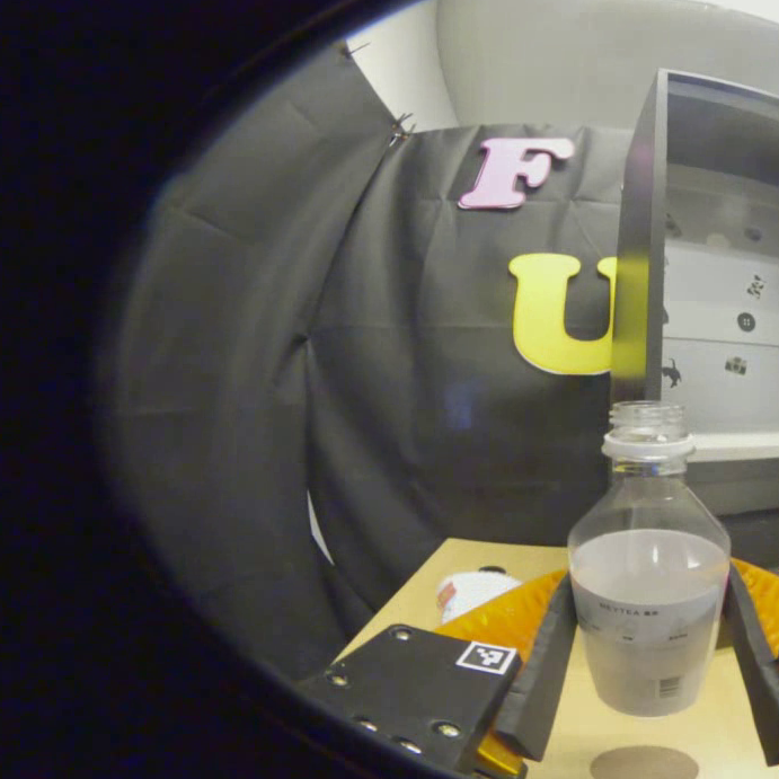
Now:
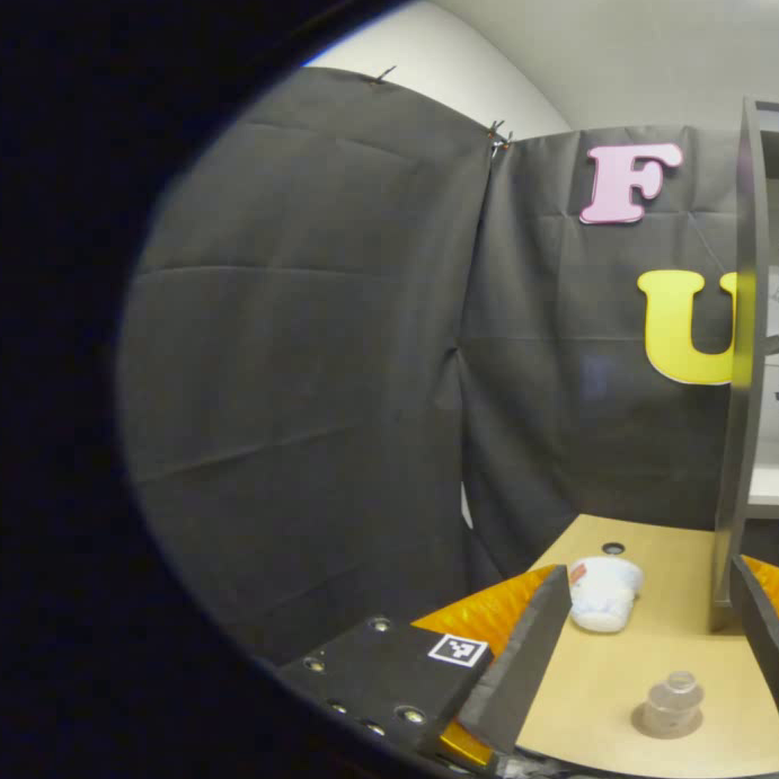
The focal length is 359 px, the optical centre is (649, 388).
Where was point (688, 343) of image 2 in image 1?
[561, 329]
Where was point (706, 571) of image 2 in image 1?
hidden
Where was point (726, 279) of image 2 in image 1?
[604, 263]
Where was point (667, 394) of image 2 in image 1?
[535, 389]
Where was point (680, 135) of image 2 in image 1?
[575, 132]
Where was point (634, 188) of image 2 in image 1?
[519, 177]
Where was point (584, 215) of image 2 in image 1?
[463, 201]
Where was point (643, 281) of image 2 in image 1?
[515, 264]
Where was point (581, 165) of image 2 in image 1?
[471, 155]
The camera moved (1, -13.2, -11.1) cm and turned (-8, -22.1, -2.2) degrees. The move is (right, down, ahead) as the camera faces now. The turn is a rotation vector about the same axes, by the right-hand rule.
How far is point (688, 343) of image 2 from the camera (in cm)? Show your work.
Same point in image 1: (561, 329)
Lens distortion: too large to triangulate
Estimated depth ~ 85.9 cm
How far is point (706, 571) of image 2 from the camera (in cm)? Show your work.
Same point in image 1: hidden, so can't triangulate
Estimated depth ~ 71.1 cm
